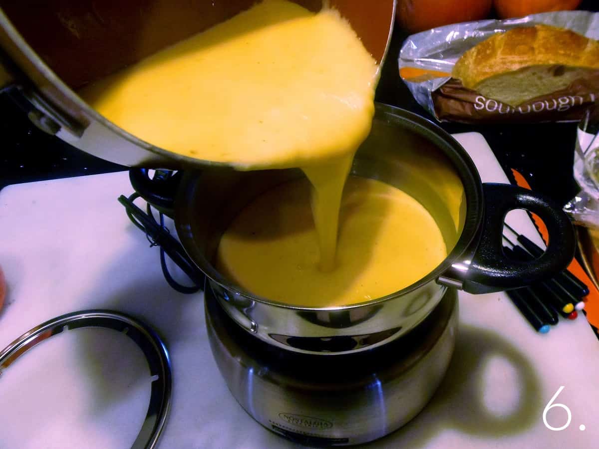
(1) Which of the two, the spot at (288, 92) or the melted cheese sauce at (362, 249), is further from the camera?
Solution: The melted cheese sauce at (362, 249) is more distant.
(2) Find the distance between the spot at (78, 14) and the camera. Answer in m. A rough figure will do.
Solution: It's roughly 0.33 metres from the lens.
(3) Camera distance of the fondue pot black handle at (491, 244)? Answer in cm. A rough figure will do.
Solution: The camera is 36 centimetres from the fondue pot black handle at (491, 244).
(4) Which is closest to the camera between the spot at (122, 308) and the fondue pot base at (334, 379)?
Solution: Pretty sure it's the fondue pot base at (334, 379).
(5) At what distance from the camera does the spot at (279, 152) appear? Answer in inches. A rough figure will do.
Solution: Depth: 14 inches.
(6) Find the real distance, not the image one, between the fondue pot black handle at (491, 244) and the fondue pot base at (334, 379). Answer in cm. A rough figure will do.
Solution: Best guess: 12 centimetres.
